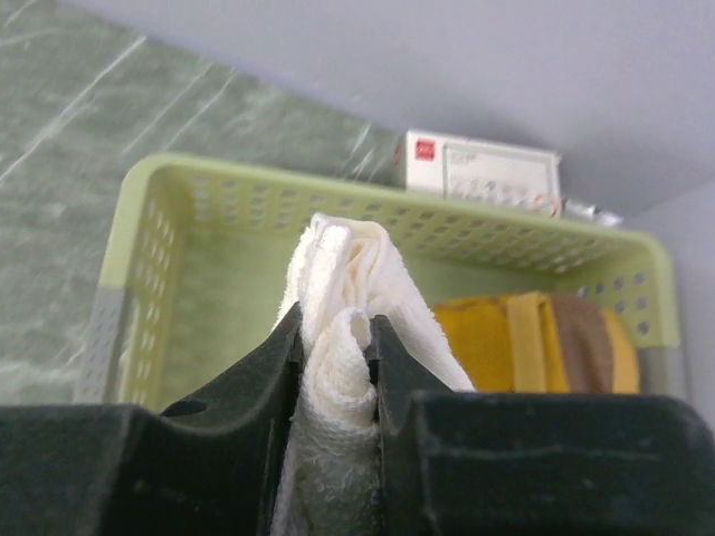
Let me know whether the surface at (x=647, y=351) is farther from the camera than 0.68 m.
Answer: no
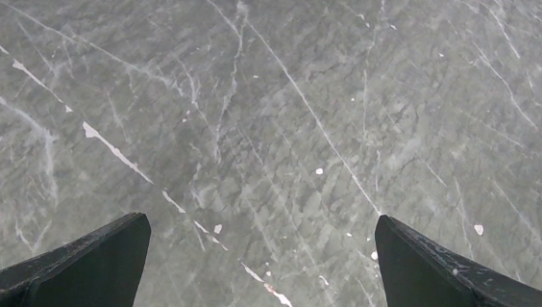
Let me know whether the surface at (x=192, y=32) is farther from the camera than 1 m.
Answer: no
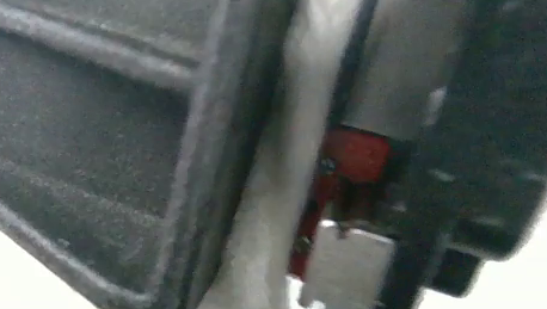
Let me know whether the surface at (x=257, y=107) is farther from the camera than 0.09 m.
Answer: no
